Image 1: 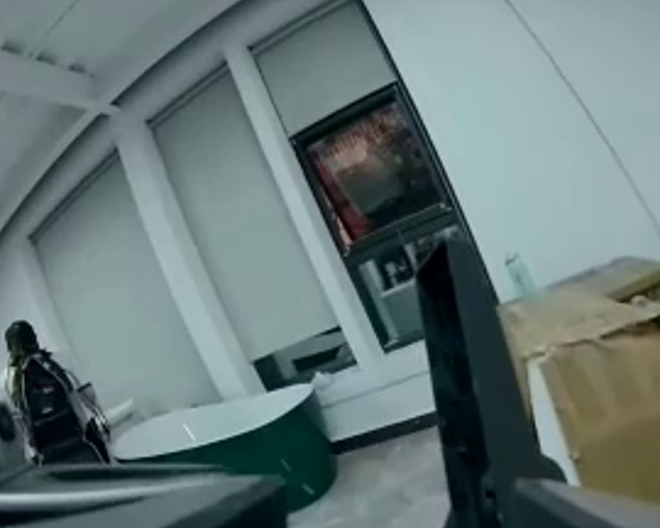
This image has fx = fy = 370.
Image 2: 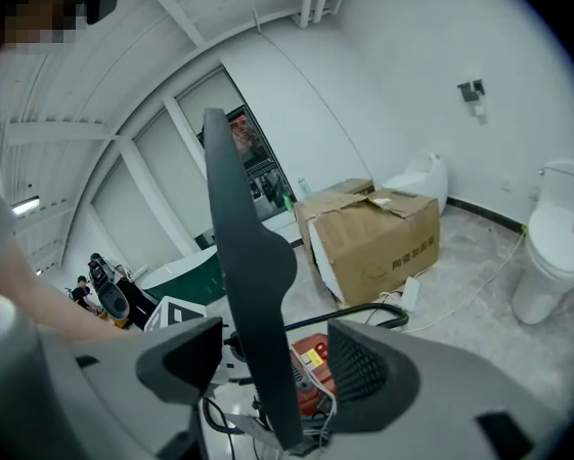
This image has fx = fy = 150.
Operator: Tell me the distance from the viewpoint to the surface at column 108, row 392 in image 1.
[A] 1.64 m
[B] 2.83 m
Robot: [B]
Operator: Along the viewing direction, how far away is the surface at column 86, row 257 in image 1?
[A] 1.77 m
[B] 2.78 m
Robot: [B]
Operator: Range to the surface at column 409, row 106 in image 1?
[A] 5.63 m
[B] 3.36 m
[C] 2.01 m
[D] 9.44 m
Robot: [C]
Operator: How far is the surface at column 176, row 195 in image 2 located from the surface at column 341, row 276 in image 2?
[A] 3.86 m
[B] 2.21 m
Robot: [B]
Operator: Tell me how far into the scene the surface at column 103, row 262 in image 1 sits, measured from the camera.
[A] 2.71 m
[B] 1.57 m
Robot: [A]
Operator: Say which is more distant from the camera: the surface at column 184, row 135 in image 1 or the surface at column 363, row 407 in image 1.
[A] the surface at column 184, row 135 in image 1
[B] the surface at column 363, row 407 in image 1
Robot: [A]
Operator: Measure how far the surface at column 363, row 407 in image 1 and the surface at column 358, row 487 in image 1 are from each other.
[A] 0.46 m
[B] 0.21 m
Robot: [A]
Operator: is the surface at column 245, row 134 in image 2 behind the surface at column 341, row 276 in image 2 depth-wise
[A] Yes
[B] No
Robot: [A]
